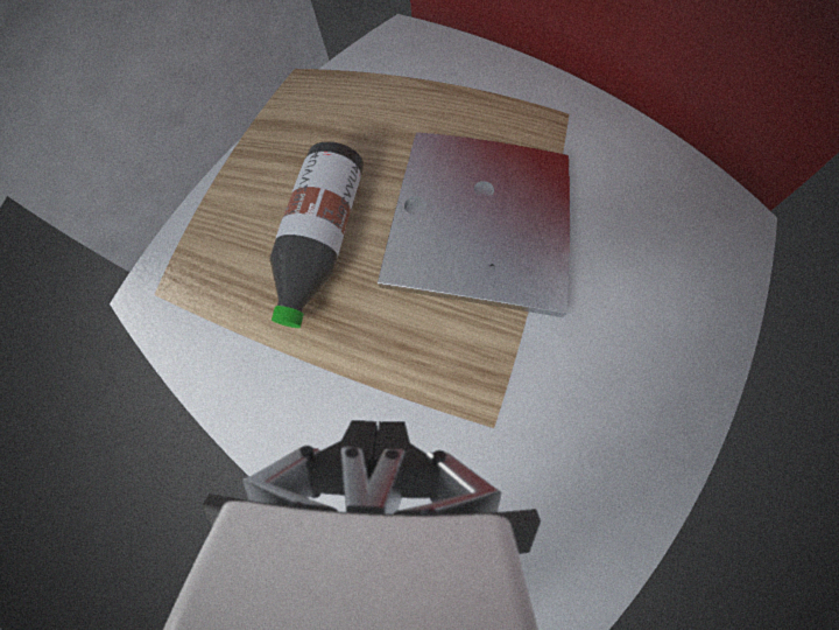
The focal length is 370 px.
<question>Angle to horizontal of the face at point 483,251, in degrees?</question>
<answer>around 0 deg</answer>
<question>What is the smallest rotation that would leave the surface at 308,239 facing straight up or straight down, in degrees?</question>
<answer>around 25 deg</answer>
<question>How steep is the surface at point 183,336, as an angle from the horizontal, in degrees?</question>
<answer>around 0 deg</answer>
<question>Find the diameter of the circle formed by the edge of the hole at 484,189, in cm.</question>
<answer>around 2 cm</answer>
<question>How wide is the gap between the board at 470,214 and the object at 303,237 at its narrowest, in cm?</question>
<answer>around 5 cm</answer>
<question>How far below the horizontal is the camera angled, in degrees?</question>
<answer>around 74 deg</answer>
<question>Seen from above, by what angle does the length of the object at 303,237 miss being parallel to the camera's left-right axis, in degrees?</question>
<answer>around 80 deg</answer>
